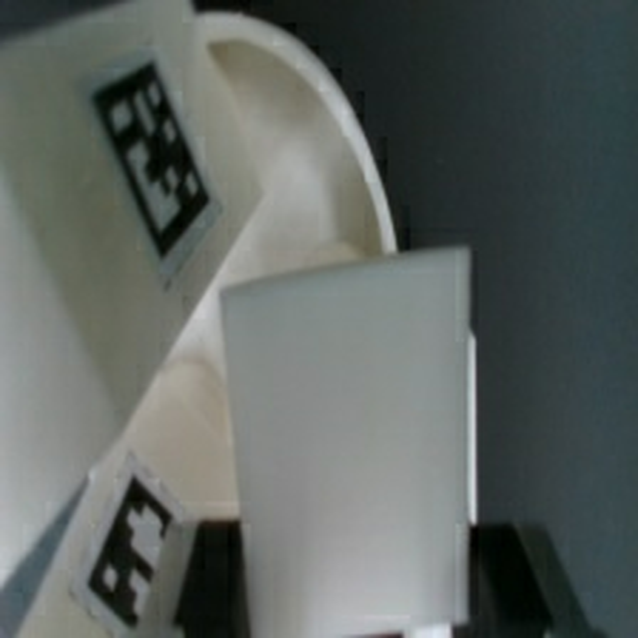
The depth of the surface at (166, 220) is 0.085 meters.
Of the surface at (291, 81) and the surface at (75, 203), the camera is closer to the surface at (75, 203).
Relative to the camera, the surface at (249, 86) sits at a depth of 0.130 meters.
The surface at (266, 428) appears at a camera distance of 0.074 meters.
